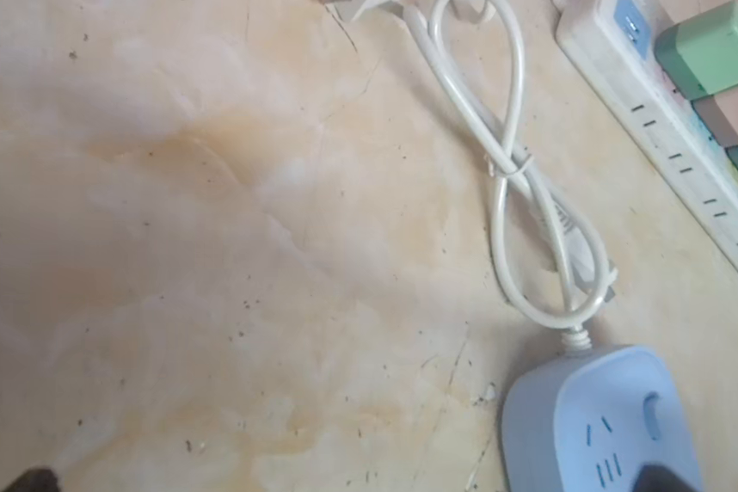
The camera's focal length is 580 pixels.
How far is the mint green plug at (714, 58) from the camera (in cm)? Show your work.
Actual size ≈ 4.5 cm
Opposite edges: (697, 15), (727, 88)
Apparent size = √((727 − 697)² + (88 − 15)²) = 79 px
Distance from the camera = focal length × actual size / apparent size = 580 × 4.5 / 79 = 33.0 cm
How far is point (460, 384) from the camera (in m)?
0.23
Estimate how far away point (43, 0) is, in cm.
17.7
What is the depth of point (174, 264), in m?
0.18
